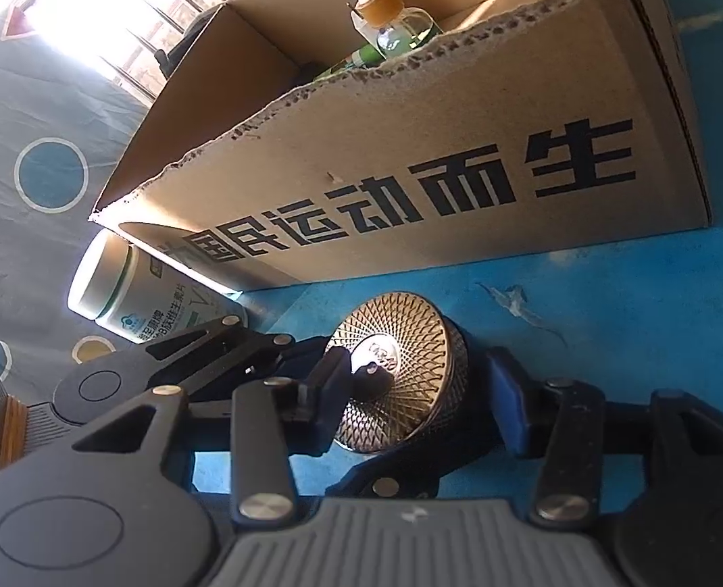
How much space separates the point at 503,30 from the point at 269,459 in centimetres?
9.7

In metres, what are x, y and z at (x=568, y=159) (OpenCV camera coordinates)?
(0.059, -0.038, 0.133)

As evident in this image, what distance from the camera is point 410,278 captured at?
0.24 meters

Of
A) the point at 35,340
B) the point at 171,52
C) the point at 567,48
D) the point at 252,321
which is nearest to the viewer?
the point at 567,48

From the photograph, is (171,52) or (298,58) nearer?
(298,58)

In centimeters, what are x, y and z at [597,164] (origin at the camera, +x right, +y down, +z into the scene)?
(6.8, -3.7, 13.2)

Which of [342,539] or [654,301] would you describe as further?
[654,301]

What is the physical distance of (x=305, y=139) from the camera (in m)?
0.16

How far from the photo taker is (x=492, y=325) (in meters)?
0.20

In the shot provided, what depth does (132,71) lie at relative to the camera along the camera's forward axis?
1465mm

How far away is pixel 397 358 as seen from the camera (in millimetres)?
142

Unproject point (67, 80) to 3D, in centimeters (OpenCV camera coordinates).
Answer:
(-88.9, -59.3, 122.0)

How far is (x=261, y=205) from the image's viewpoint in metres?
0.21

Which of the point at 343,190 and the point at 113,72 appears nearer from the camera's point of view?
the point at 343,190

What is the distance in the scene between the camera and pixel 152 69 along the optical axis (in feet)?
4.99

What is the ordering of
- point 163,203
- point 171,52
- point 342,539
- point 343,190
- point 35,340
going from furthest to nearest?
point 35,340 → point 171,52 → point 163,203 → point 343,190 → point 342,539

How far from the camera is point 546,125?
12.3cm

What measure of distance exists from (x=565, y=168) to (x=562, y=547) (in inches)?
4.59

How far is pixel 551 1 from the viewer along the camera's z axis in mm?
87

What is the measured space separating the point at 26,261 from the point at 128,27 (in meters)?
0.88

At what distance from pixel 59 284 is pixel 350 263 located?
1243 mm

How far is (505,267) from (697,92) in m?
0.12

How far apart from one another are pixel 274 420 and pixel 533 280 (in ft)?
0.46
